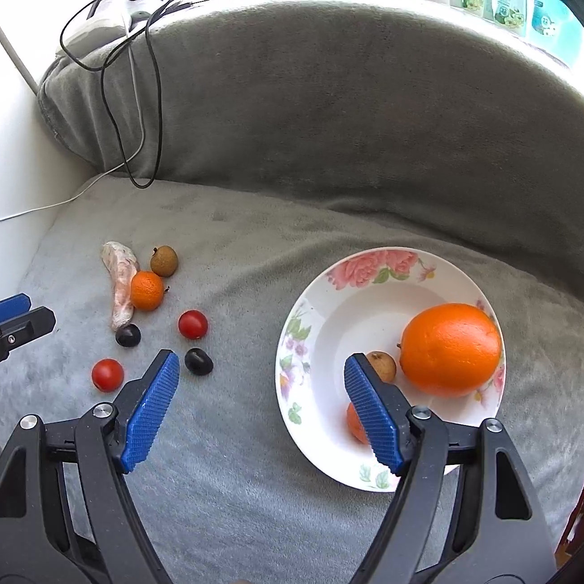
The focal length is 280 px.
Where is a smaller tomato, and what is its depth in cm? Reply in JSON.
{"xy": [106, 373], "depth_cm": 21.5}
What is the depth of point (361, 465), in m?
0.15
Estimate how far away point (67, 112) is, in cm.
25.7
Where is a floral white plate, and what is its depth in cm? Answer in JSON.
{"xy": [359, 307], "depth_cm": 20.4}
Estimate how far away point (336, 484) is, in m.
0.16
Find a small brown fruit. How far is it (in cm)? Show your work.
Position in the image: (164, 262)
Endpoints: (164, 245), (164, 276)
Apparent span = 276 − 245 = 31 px
Actual span ≈ 3.0 cm
Distance from the camera = focal length × actual span ÷ apparent span = 280 × 3.0 ÷ 31 = 27.1 cm
